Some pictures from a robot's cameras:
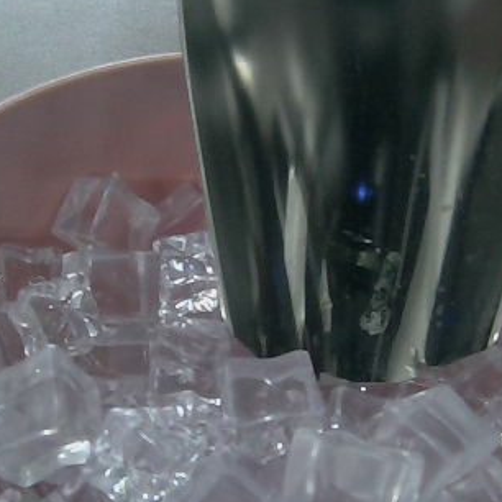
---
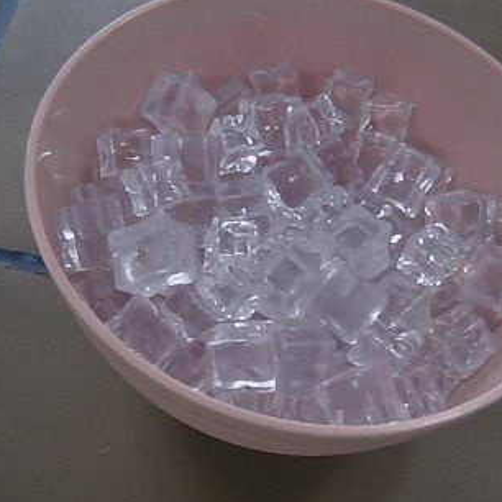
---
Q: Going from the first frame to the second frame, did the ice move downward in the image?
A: no
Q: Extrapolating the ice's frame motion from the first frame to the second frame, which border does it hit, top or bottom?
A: top
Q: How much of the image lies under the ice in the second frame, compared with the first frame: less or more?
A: more
